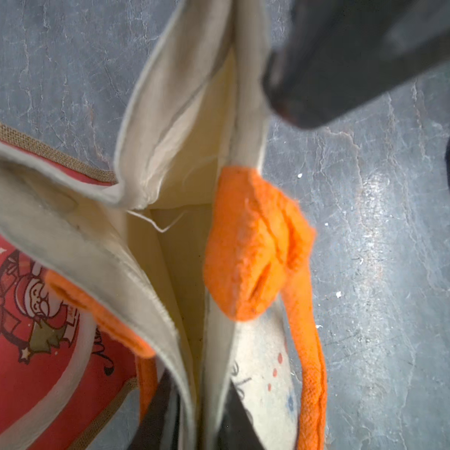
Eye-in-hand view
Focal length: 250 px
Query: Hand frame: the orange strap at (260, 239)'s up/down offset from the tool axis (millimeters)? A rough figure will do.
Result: up 58 mm
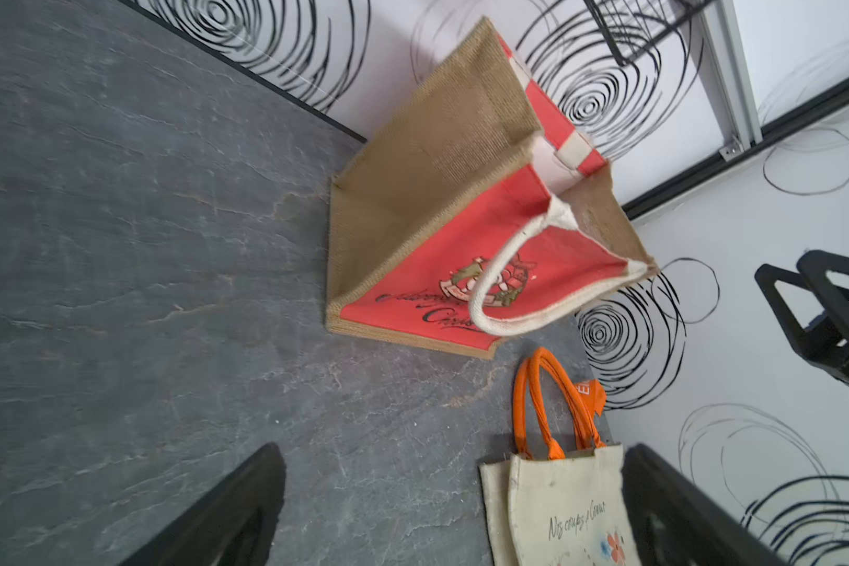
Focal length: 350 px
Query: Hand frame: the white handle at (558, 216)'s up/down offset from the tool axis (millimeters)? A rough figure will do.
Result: up 3 mm
